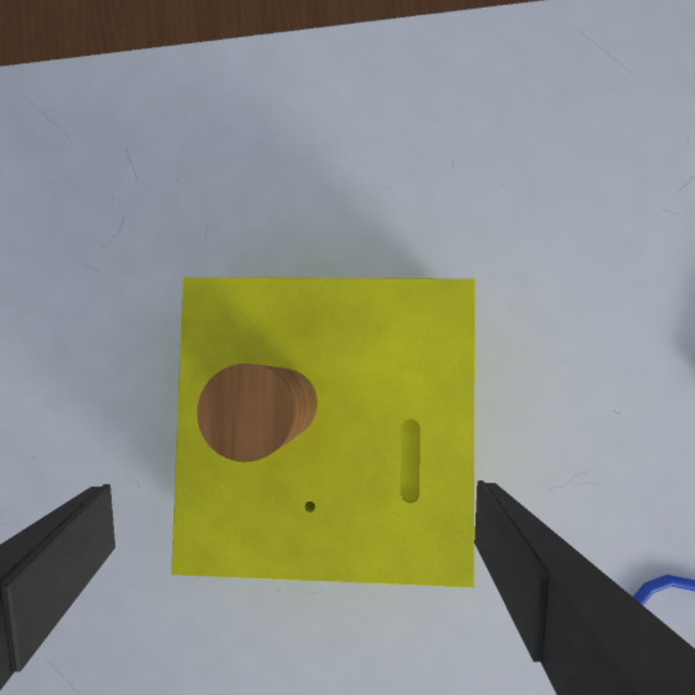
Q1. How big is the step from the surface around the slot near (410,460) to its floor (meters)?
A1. 0.003 m.

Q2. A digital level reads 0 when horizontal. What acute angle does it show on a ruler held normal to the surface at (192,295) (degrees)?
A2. 90°.

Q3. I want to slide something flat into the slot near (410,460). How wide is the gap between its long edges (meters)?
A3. 0.008 m.

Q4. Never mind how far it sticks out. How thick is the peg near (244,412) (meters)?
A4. 0.032 m.

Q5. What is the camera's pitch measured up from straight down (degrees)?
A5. 5°.

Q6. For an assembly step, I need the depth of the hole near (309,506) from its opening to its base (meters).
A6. 0.006 m.

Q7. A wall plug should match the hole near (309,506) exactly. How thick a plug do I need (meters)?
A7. 0.005 m.

